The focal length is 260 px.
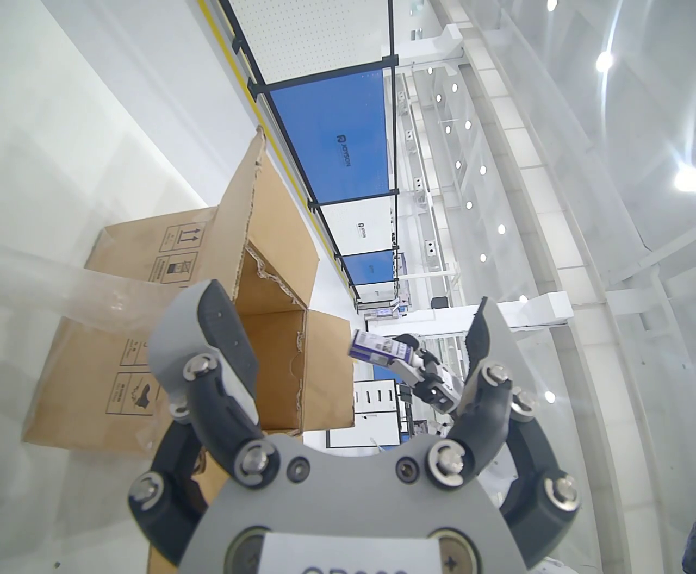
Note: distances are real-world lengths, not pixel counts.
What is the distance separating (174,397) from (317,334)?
467 mm

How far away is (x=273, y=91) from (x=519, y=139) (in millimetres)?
4944

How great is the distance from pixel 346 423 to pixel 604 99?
17.933 ft

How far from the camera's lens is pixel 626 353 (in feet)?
12.277

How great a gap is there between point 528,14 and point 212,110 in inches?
246.34

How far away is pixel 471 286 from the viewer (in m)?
6.366

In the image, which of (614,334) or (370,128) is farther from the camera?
(614,334)

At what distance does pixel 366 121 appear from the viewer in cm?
227.0

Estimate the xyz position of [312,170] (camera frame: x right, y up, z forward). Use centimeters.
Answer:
(-44.0, 124.9, 275.4)

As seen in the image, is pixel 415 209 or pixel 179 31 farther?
pixel 415 209

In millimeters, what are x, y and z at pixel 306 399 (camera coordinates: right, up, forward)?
(-87, -206, 472)

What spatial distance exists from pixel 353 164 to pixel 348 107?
1.954 feet

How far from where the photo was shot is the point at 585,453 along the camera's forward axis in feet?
13.248

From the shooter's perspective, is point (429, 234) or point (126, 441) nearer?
point (126, 441)

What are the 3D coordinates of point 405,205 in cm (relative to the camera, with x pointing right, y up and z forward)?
(130.8, 205.7, 655.4)

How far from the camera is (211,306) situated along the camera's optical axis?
0.094 meters

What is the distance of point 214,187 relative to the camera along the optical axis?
1482mm

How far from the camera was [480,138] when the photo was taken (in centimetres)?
576.5

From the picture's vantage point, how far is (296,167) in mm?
2786

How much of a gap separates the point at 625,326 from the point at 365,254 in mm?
4264

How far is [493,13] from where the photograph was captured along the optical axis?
5.028 m

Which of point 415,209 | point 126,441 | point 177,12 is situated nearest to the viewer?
point 126,441

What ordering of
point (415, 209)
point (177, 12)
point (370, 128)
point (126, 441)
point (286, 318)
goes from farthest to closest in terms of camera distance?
point (415, 209), point (370, 128), point (177, 12), point (286, 318), point (126, 441)
